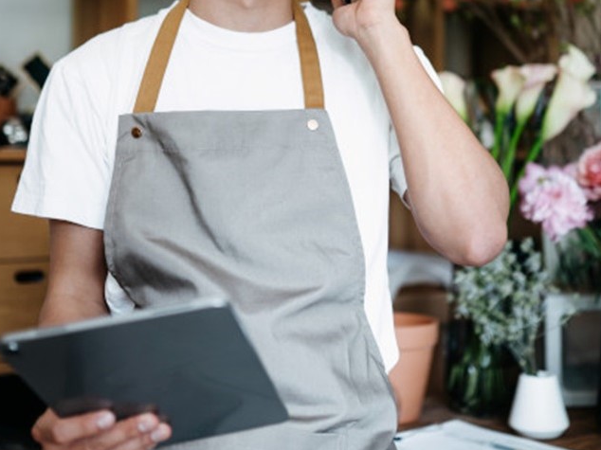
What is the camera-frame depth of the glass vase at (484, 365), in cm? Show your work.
Edges: (471, 321), (471, 415)
True span across the line of sight: about 17.5 cm
Span in pixels = 415 - 321 = 94 px
Focal length: about 1040 px
Distance from the camera = focal length * true span / span in pixels = 1040 * 17.5 / 94 = 193.6 cm
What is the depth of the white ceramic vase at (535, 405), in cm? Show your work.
Edges: (539, 371), (539, 440)
True span across the line of sight: about 12.1 cm
Span in pixels = 440 - 371 = 69 px
Distance from the camera = focal length * true span / span in pixels = 1040 * 12.1 / 69 = 182.4 cm
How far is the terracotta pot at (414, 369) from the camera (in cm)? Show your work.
Edges: (417, 313), (409, 425)
True span across the line of sight: about 20.6 cm
Span in pixels = sqrt((417 - 409)^2 + (425 - 313)^2) = 112 px
Distance from the camera = focal length * true span / span in pixels = 1040 * 20.6 / 112 = 191.3 cm
